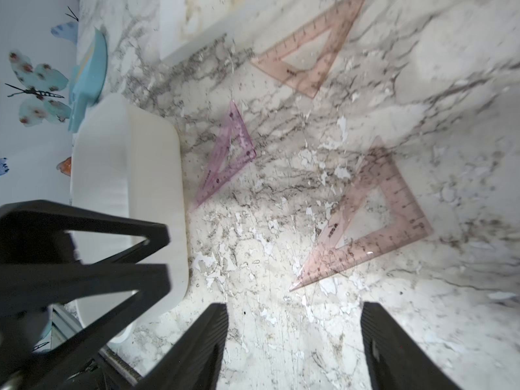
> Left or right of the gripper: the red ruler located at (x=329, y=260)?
right
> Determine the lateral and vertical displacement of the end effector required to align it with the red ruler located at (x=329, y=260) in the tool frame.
right by 0.031 metres; down by 0.032 metres
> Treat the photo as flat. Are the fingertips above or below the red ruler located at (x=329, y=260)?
below
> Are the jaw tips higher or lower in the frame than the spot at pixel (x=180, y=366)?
higher
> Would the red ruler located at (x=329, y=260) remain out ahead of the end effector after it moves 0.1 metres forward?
no
